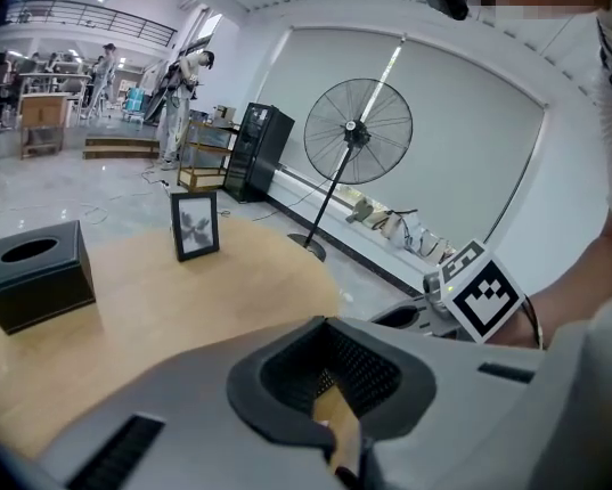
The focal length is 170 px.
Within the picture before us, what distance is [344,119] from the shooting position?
1.021m

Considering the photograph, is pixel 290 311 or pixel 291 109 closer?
pixel 290 311

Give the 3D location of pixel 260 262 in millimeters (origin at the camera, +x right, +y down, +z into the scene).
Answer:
(-126, 49, 472)

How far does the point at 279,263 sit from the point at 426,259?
1531 millimetres

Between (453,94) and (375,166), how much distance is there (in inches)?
54.46

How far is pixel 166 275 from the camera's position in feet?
1.035

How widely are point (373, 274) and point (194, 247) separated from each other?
1.675 metres

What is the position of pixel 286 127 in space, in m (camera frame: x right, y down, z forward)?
(-0.238, -1.299, 1.659)

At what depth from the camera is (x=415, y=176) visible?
143.2 centimetres

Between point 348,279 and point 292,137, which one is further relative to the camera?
point 292,137

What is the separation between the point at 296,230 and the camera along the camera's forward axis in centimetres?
188.6

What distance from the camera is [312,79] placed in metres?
1.654

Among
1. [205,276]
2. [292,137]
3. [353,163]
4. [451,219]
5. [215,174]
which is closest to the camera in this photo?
[205,276]

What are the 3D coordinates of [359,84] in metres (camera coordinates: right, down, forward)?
(0.350, -1.112, 0.870)

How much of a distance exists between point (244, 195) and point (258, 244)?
153.1 centimetres

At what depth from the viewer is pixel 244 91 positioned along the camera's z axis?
78.00 inches

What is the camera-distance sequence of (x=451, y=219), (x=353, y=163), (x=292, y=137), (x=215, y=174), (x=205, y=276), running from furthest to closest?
(x=292, y=137), (x=215, y=174), (x=451, y=219), (x=353, y=163), (x=205, y=276)

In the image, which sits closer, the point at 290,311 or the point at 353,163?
the point at 290,311

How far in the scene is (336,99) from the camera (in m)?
0.963

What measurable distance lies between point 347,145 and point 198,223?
1.133m

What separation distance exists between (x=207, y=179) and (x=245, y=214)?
0.619 m

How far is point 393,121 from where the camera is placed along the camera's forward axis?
89.0 cm

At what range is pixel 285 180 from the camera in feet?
6.526
